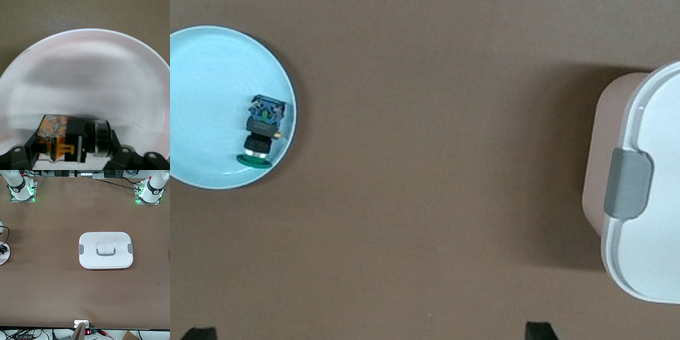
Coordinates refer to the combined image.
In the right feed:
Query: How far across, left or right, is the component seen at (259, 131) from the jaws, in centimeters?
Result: That's 15.6 cm left.
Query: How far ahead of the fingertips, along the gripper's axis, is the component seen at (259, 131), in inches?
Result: 16.5 in.
